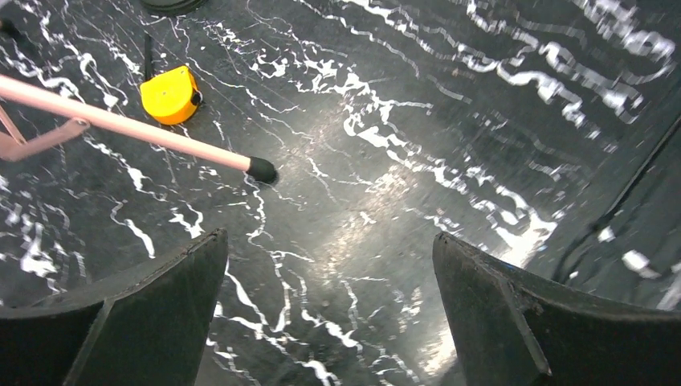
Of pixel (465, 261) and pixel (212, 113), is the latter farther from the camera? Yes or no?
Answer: yes
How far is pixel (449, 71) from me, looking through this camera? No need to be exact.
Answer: 0.36 m
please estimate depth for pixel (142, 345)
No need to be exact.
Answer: 0.08 m
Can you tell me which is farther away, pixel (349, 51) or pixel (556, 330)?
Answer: pixel (349, 51)
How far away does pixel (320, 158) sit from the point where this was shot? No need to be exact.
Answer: 0.35 m
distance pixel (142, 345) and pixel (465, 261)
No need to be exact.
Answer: 0.10 m
